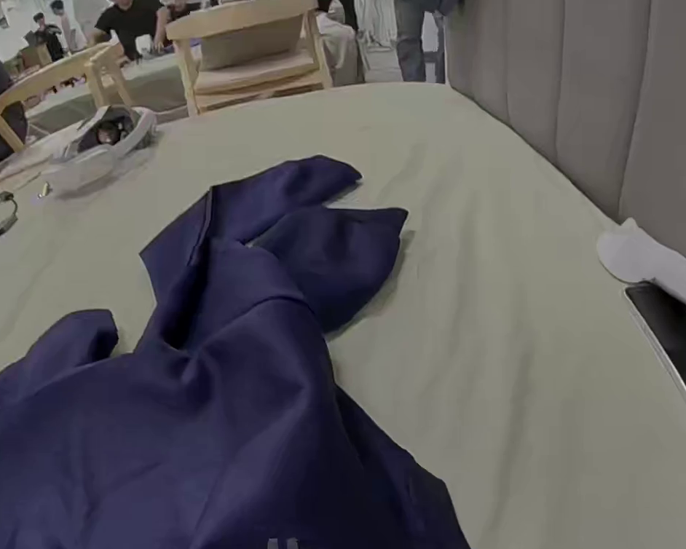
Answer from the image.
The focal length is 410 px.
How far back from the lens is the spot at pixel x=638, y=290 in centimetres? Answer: 34.8 cm
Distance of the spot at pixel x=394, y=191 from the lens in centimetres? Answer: 50.7 cm
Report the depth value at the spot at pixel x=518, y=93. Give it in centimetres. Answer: 61.7 cm
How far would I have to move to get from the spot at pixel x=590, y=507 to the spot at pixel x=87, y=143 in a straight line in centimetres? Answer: 86.9 cm
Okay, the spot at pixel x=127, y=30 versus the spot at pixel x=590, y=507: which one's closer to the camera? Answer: the spot at pixel x=590, y=507
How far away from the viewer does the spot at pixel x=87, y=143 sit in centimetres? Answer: 66.1 cm
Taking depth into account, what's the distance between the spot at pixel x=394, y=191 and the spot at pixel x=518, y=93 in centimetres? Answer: 32.3 cm
